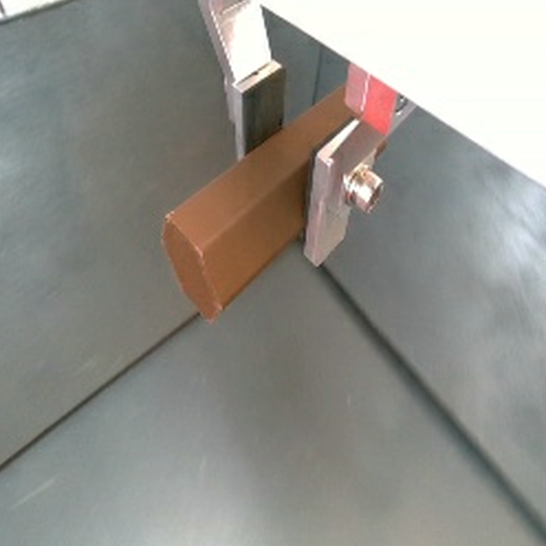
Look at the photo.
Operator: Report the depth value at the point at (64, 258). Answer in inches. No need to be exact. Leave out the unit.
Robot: 10
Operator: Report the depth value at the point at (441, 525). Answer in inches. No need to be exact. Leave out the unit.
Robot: 10
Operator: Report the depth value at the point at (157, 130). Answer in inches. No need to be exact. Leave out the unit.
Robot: 11
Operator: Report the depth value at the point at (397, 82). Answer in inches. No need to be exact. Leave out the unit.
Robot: 3
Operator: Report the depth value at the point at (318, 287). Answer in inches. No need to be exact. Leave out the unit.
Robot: 14
